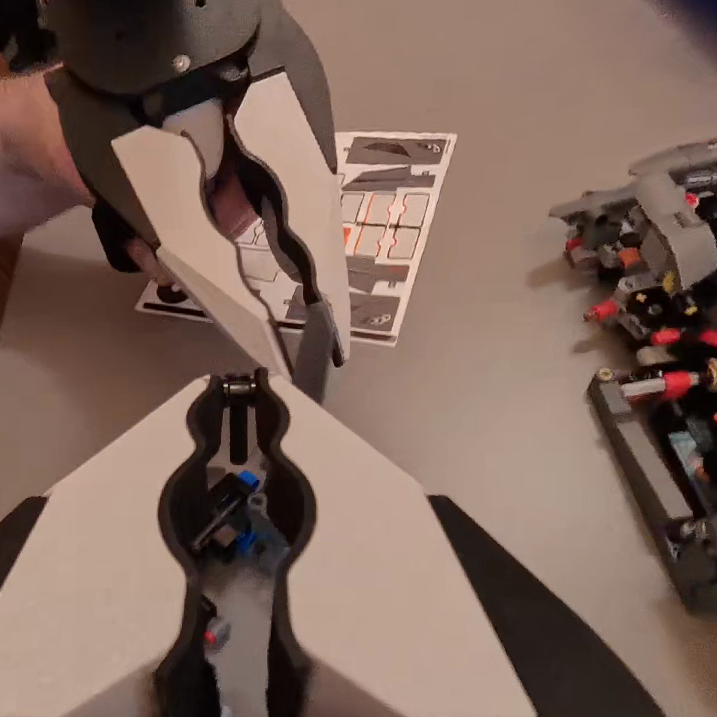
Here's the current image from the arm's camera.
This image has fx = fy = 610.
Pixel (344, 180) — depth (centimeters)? That's 39.0 centimetres.
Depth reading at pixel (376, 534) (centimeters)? I'd say 8.7 centimetres.
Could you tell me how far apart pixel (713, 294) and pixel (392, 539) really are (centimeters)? About 22.8 centimetres.
